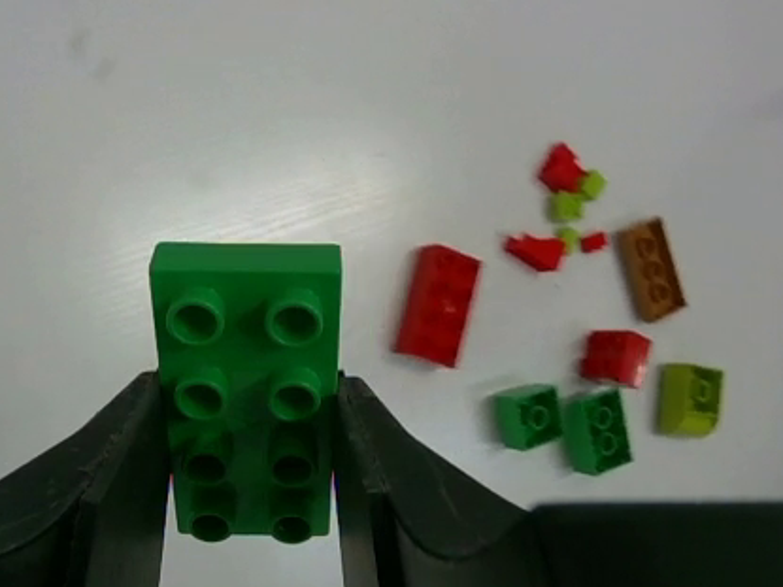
Carrying the green brick at (595, 425) to the red lego at (436, 306) means a horizontal move to the left in the frame.
Toward the red lego at (436, 306), the green brick at (595, 425) must move in the image in this vertical direction: up.
